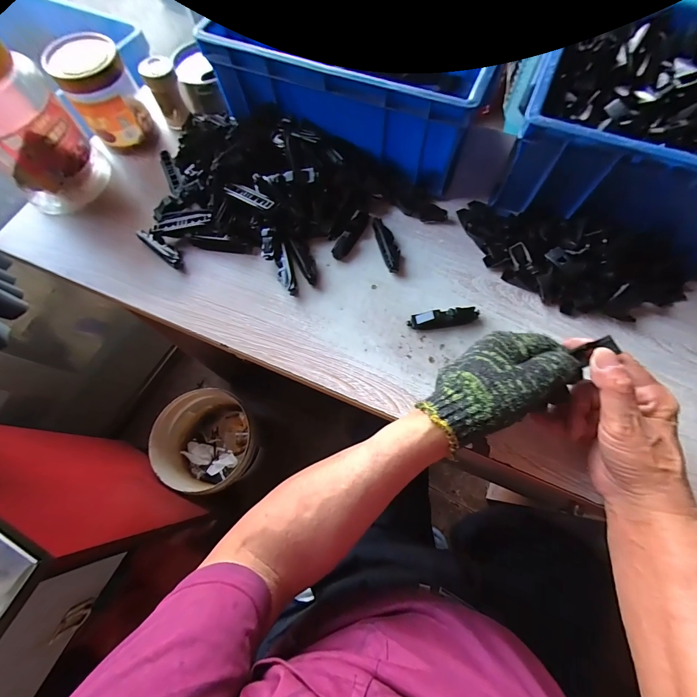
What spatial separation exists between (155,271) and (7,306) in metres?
0.281

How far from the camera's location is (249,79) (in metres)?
0.405

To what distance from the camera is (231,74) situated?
0.410 meters

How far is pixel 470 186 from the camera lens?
44.9cm

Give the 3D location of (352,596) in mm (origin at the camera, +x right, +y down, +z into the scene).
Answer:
(4, 282, 372)

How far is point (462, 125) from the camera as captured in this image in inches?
13.76

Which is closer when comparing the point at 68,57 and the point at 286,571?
the point at 286,571

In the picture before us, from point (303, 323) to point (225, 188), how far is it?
19.4 centimetres

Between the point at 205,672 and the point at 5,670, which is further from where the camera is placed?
the point at 5,670

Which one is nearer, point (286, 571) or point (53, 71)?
point (286, 571)

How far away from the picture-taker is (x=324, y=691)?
0.701 feet

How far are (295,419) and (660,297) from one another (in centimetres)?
113.7

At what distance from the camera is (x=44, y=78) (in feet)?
1.258

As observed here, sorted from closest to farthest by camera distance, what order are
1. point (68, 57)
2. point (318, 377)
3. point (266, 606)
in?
point (266, 606) → point (318, 377) → point (68, 57)

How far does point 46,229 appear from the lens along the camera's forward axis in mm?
452

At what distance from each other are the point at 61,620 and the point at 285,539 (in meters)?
0.402

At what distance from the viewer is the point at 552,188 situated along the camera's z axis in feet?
1.216

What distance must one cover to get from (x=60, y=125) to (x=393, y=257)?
437 mm

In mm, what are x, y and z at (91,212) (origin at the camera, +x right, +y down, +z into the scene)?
(-362, -192, 459)

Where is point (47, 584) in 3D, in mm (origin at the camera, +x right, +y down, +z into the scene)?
(-342, 269, 372)

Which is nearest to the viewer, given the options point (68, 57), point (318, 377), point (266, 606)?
point (266, 606)

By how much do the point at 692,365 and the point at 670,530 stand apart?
215 mm

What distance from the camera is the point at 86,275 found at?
0.429 meters
